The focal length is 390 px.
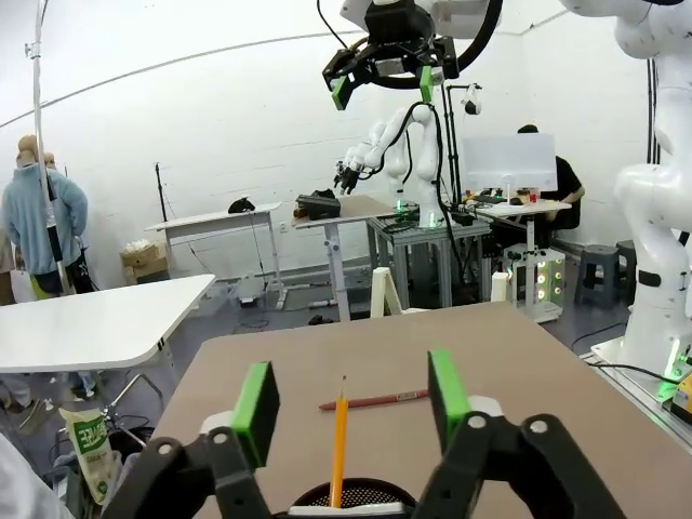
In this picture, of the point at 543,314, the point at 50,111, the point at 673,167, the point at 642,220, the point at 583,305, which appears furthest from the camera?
the point at 50,111

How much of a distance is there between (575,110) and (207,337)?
153.44 inches

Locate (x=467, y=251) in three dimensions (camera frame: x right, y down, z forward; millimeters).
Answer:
(801, -124, 2561)

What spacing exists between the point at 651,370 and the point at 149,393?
94.33 inches

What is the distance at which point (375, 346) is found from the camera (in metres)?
0.631

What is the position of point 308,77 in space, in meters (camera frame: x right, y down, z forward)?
(-0.404, -1.950, 3.643)

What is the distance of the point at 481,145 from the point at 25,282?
408.8 cm

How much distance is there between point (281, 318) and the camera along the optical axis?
122.61 inches

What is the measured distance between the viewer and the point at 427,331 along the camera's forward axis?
66.2cm

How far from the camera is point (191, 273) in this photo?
12.881 ft

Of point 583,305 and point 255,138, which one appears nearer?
point 583,305

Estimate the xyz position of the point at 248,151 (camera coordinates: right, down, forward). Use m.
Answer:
(-1.015, -1.192, 3.767)

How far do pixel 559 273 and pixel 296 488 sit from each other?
2.625 meters

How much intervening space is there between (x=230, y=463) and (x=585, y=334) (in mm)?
2637

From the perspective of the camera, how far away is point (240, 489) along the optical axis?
0.088 m

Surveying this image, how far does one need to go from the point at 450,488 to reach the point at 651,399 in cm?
71.0

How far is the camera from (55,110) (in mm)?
3333

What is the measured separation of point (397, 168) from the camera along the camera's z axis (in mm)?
2957

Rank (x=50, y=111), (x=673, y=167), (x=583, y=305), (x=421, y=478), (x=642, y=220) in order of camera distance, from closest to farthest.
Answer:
(x=421, y=478), (x=673, y=167), (x=642, y=220), (x=583, y=305), (x=50, y=111)

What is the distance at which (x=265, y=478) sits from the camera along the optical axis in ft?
1.188

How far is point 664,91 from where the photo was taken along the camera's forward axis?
483 mm

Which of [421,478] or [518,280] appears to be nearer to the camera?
[421,478]

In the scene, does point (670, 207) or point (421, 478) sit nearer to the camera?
point (421, 478)
